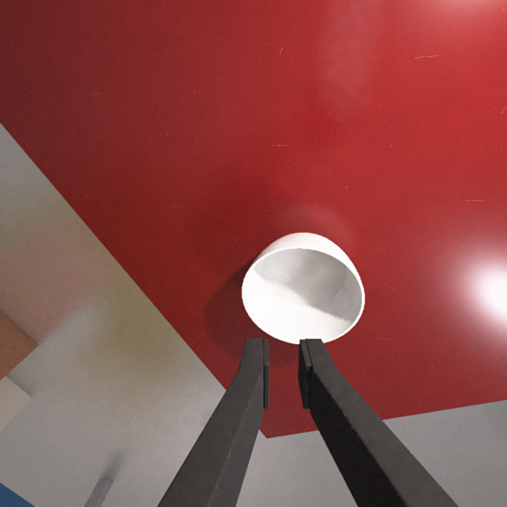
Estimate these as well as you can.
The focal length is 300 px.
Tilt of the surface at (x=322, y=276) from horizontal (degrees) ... 0
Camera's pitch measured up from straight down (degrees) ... 31
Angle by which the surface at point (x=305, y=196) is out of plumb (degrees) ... 90
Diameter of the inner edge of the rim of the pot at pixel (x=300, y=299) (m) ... 0.15
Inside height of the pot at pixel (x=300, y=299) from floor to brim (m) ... 0.07
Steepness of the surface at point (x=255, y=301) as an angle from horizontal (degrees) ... 80
